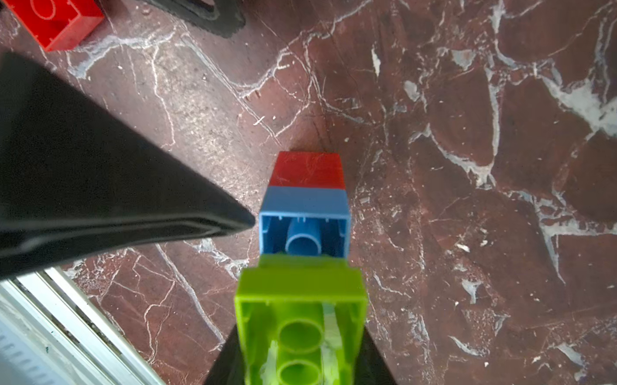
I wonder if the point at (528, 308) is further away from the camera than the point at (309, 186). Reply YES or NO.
YES
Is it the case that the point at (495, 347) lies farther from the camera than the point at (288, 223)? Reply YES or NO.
YES
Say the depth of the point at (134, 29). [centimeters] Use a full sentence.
Relative to the camera, the point at (134, 29) sits at a depth of 16.7 cm.
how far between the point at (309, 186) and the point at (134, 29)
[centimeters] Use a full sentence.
distance from the point at (309, 186) to the point at (134, 29) is roughly 14.4 cm
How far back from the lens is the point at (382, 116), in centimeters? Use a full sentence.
The distance between the camera and the point at (382, 116) comes out to 18.6 cm.
